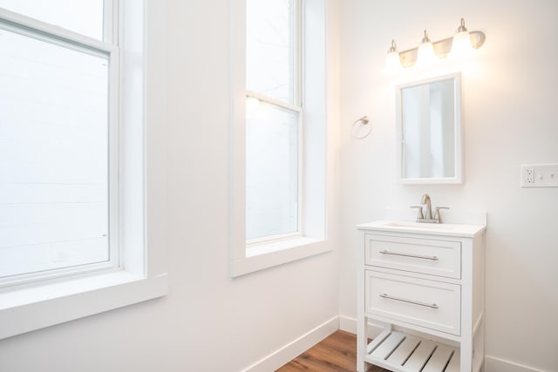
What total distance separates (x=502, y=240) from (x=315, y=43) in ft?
5.53

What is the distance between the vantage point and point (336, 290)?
2311mm

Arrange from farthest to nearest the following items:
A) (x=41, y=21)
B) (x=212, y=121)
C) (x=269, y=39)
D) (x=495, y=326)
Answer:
(x=269, y=39) > (x=495, y=326) > (x=212, y=121) > (x=41, y=21)

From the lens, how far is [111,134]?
127 cm

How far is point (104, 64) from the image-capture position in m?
1.27

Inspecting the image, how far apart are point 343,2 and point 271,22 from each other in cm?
63

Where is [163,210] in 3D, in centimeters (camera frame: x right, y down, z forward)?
(-45, 10, 125)

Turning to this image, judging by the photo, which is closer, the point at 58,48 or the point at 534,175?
the point at 58,48

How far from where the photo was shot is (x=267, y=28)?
205 centimetres

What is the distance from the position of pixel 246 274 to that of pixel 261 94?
3.45 feet

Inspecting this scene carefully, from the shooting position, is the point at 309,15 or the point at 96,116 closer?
the point at 96,116

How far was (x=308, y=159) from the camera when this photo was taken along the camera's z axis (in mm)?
2264

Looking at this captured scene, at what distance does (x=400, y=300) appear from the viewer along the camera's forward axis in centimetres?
164

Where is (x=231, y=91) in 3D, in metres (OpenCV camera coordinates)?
(-0.23, -0.45, 1.54)

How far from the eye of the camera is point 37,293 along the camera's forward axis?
1022mm

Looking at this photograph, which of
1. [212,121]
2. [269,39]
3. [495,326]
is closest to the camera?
[212,121]

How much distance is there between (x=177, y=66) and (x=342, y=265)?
67.2 inches

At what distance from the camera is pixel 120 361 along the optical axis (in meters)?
1.14

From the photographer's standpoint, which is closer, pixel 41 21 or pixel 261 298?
pixel 41 21

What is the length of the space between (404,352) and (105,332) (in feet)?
5.01

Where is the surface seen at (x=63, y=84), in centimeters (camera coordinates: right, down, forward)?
(-80, -37, 118)

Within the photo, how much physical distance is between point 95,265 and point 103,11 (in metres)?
1.00

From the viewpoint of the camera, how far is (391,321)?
1672 millimetres
